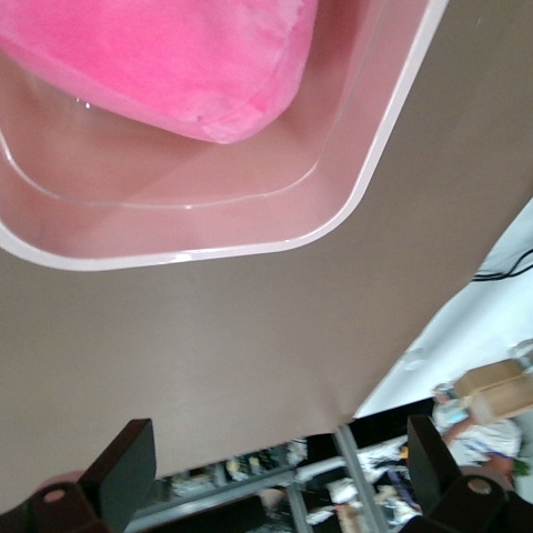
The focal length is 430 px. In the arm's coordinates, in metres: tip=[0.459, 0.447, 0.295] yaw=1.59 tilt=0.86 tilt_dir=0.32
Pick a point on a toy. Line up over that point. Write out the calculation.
Toy: at (164, 62)
Spot straight below the gripper: (184, 106)
Error right in the image ≈ -0.004 m
Error up in the image ≈ 0.029 m
Image right, in the arm's axes = (cos(yaw), sin(yaw)) = (cos(1.59), sin(1.59)) = (-0.019, 1.000)
Image up, in the arm's axes = (-sin(yaw), cos(yaw)) = (-1.000, -0.019)
Move = error right × image right + error up × image up = -0.004 × (-0.019, 1.000) + 0.029 × (-1.000, -0.019) = (-0.029, -0.005) m
Goal = tip + move = (0.459, 0.447) + (-0.029, -0.005) = (0.430, 0.442) m
Length of the move = √((-0.029)² + (-0.005)²) = 0.029 m
Lined up before the move (within 0.02 m)? 0.029 ≥ 0.02, so no
